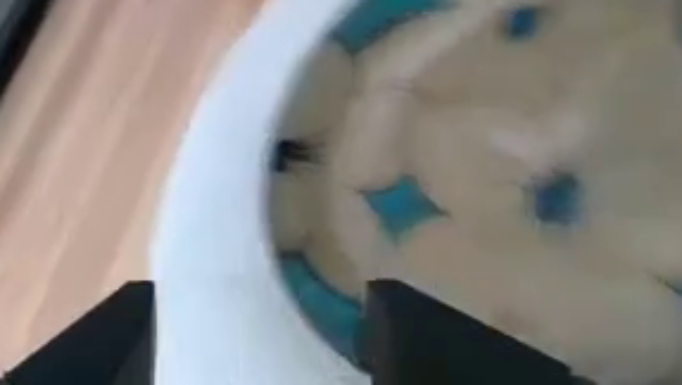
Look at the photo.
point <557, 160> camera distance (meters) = 0.291
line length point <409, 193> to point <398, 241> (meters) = 0.021
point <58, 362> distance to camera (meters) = 0.074
